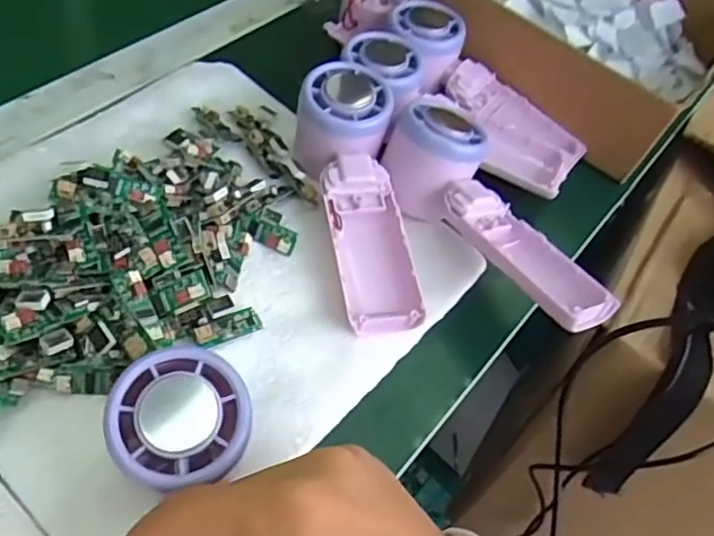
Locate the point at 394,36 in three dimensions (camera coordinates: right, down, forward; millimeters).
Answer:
(25, -155, 435)

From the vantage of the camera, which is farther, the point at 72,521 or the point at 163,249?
the point at 163,249

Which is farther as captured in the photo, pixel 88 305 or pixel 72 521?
pixel 88 305

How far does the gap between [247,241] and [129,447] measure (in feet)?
0.49

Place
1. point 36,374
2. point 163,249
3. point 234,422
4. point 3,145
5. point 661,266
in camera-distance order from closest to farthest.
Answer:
point 234,422
point 36,374
point 163,249
point 3,145
point 661,266

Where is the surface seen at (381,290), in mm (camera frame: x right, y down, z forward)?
(13, 12, 351)

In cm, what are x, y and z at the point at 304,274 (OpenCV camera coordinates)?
(-3.0, 0.4, 36.4)

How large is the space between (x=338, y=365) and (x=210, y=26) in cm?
30.5

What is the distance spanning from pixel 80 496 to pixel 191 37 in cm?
34.6

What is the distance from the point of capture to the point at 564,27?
0.50m

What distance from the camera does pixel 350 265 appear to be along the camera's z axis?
354 mm

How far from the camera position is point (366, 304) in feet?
1.13

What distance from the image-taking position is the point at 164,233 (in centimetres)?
32.1

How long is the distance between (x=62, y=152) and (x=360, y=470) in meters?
0.27

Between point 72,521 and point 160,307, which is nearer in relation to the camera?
point 72,521

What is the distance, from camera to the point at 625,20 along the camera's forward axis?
1.665 feet

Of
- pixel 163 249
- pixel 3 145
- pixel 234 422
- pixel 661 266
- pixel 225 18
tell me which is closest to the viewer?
pixel 234 422

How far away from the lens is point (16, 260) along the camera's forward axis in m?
0.29

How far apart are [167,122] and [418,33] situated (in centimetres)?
18.0

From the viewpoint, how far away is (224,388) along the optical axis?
253 millimetres

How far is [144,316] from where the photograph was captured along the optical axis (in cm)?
31.0

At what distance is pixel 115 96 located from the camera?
1.399ft

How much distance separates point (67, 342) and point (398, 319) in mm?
165
